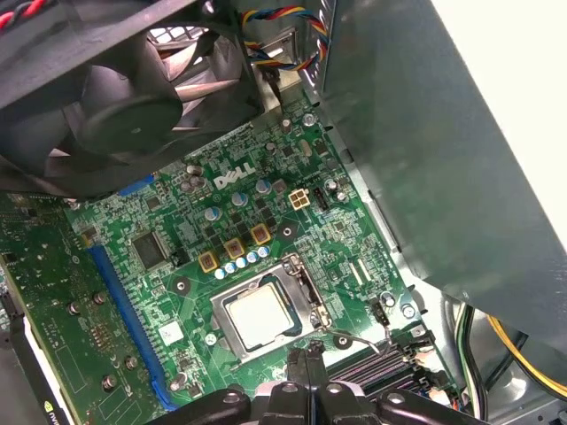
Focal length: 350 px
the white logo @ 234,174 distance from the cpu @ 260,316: 3 inches.
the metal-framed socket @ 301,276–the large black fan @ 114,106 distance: 6 inches.
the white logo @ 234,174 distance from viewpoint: 9 inches.
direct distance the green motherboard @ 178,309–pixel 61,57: 7 inches.
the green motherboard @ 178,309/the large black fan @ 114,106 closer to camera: The large black fan.
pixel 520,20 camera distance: 3 inches.
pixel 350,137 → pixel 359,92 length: 2 inches.
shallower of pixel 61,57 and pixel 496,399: Pixel 61,57.
